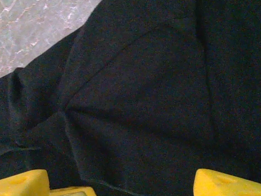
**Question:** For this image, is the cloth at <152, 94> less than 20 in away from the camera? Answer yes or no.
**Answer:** Yes.

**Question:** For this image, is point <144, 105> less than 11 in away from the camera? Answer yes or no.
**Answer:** Yes.

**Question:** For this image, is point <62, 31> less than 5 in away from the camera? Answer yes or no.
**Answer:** No.

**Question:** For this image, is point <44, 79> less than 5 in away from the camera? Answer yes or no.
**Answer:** No.

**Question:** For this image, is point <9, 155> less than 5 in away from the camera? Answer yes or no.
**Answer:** No.

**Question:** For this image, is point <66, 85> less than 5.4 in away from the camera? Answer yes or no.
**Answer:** No.

